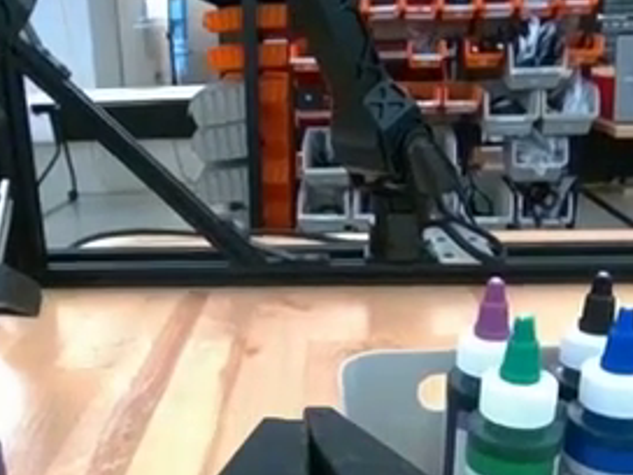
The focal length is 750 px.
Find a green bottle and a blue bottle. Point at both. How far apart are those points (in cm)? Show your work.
Green bottle: at (513, 452), depth ≈ 27.5 cm
Blue bottle: at (615, 427), depth ≈ 27.7 cm
Offset in the image plane ≈ 4.0 cm
Depth offset = 27.7 − 27.5 = 0.2 cm
Straight-line distance = √(offset in the image plane² + depth offset²) = √(4.0² + 0.2²) = 4.0 cm
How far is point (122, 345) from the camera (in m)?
0.592
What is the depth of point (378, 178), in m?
0.680
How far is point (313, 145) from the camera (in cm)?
250.2
